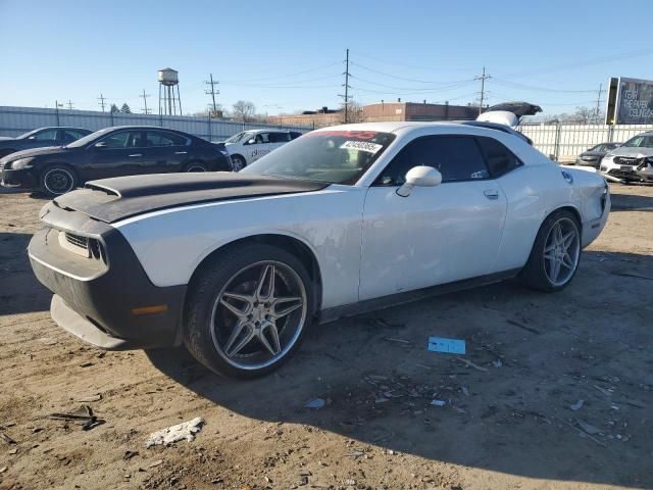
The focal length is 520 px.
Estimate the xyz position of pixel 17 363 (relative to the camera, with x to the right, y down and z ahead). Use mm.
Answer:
(-1995, 768, 3328)

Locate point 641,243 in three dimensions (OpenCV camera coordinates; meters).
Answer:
(4.53, -0.02, 7.41)

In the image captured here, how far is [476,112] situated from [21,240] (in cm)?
7312

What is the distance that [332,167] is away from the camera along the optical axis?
382 cm

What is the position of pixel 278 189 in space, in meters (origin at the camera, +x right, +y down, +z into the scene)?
(-0.32, -0.36, 3.36)

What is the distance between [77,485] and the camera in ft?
7.34

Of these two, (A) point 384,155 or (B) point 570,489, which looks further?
(A) point 384,155

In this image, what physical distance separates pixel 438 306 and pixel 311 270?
5.26 feet

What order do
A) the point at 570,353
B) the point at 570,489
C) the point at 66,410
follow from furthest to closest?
the point at 570,353, the point at 66,410, the point at 570,489

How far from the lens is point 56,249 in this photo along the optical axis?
3111mm

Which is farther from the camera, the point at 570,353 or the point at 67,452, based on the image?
the point at 570,353

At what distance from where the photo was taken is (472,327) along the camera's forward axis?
4098 mm

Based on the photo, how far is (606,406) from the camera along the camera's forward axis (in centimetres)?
295

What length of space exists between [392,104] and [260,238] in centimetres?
7253

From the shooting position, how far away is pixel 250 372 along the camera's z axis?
10.2 feet

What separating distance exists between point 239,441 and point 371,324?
5.70 feet

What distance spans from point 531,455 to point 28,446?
95.9 inches

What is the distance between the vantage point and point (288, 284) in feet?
10.6

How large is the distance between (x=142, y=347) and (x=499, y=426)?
6.48ft

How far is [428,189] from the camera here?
3.83m

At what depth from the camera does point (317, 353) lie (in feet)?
11.7

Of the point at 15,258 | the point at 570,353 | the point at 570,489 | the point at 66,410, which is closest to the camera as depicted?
the point at 570,489

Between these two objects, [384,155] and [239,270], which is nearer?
[239,270]
